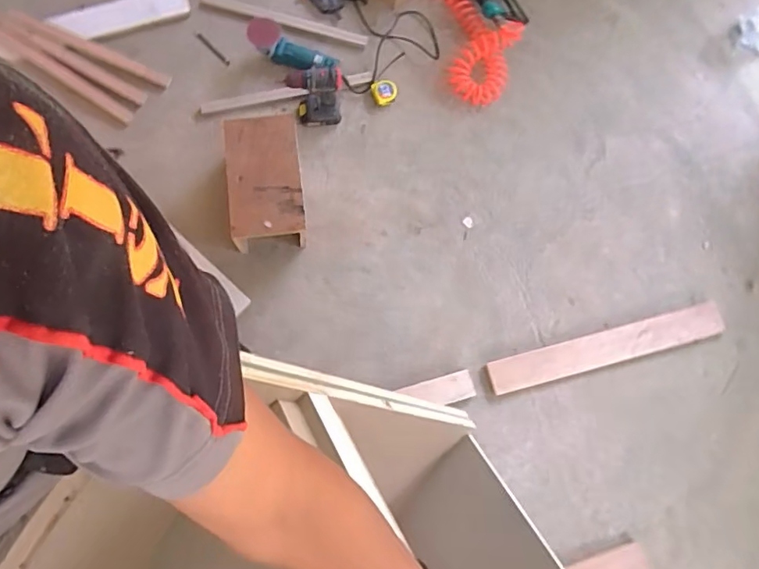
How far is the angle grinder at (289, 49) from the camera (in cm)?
159.9
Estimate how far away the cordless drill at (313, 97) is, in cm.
147.5
